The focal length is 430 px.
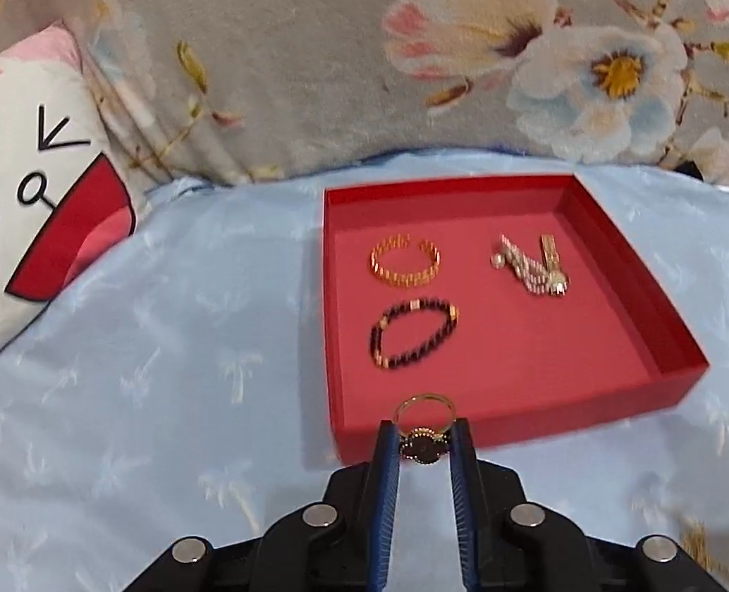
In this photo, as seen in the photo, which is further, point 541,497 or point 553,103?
point 553,103

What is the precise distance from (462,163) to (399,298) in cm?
21.9

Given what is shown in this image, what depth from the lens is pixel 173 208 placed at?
1.516 feet

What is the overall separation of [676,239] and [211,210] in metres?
0.497

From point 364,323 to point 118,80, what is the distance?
1.455ft

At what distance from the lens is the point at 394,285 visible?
35.1 centimetres

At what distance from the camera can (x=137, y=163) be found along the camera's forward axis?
523mm

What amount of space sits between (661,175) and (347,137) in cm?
40.2

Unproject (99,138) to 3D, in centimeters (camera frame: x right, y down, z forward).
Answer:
(-31.8, -18.6, 41.8)

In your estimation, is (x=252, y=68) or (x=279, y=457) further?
(x=252, y=68)

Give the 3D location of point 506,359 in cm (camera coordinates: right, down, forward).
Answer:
(9.9, 4.5, 29.1)

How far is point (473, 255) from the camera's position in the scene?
1.217 feet

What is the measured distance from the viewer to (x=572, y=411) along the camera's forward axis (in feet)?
0.715

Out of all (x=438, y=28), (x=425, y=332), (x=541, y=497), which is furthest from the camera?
(x=438, y=28)

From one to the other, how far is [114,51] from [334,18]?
28.0 cm

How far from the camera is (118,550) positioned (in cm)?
19.9

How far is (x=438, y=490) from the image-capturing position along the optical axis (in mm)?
225

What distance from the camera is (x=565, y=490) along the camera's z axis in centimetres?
21.4

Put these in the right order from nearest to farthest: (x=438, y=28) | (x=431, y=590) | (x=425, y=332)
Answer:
1. (x=431, y=590)
2. (x=425, y=332)
3. (x=438, y=28)

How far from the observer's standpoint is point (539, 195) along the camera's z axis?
39.2cm

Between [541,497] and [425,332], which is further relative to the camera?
[425,332]

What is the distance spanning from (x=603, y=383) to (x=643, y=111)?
362 millimetres

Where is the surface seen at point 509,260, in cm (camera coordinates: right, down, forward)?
(12.2, -3.1, 35.2)
